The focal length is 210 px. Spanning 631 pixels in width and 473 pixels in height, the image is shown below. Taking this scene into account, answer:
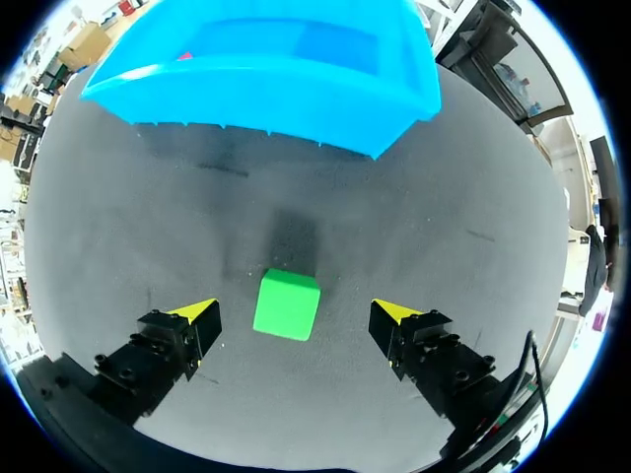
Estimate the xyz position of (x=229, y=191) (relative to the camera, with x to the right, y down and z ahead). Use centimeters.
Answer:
(-4.8, -2.5, 12.7)

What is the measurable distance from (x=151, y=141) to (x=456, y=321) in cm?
29.4

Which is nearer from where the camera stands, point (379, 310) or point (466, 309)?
point (379, 310)

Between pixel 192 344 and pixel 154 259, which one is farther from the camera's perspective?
pixel 154 259

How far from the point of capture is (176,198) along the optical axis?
125 millimetres

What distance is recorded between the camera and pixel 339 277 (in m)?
0.126

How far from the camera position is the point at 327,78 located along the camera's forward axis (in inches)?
2.37

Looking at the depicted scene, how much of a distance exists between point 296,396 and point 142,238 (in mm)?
169

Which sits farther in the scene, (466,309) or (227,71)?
(466,309)

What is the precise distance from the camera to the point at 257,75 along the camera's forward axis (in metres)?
0.066

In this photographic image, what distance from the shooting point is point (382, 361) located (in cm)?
12.5

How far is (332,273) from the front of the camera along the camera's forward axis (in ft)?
0.415

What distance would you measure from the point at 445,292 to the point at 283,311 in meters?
0.122

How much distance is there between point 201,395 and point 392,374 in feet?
0.530

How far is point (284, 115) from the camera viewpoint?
0.335 ft

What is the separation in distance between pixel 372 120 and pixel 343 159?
0.145ft

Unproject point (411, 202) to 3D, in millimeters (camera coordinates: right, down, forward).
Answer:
(74, -19, 129)

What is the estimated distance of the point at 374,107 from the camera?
74 mm

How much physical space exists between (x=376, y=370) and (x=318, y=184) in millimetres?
142

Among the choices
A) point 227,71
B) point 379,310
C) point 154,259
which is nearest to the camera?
point 227,71

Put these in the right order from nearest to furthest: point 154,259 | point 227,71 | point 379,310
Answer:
point 227,71 < point 379,310 < point 154,259

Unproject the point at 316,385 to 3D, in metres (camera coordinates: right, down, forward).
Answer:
(0.010, 0.116, 0.124)

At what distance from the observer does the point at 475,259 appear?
129 millimetres
